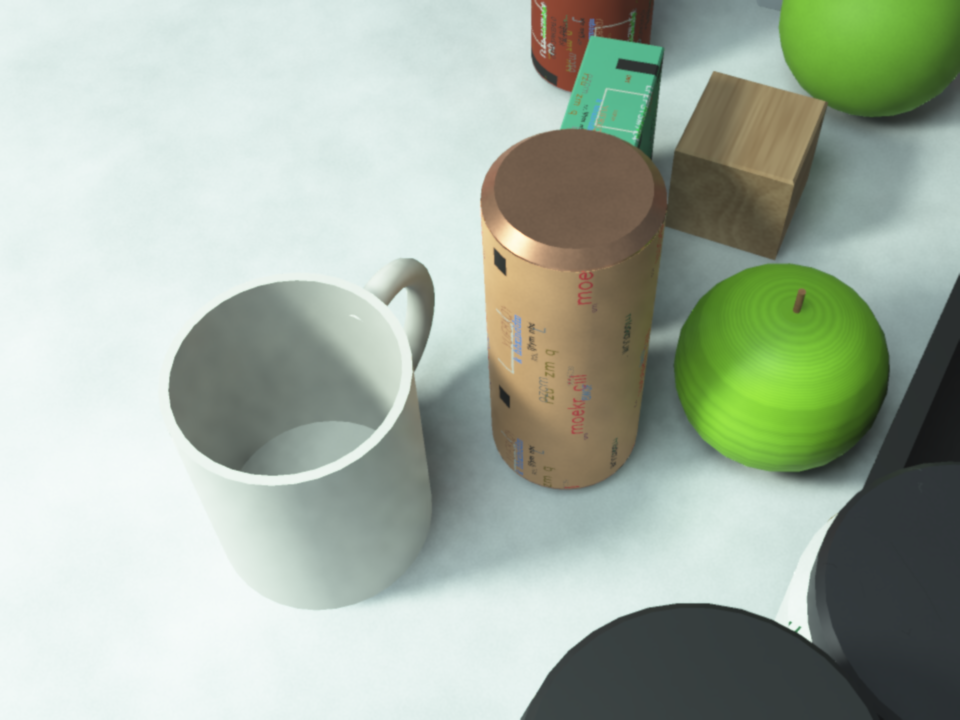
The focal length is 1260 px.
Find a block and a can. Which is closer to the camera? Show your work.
Block: at (743, 164), depth ≈ 47.3 cm
Can: at (569, 301), depth ≈ 35.4 cm
Compare the depths: 35.4 < 47.3
Closer: can
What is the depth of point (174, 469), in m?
0.461
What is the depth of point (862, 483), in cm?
44.8
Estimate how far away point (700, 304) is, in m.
0.433
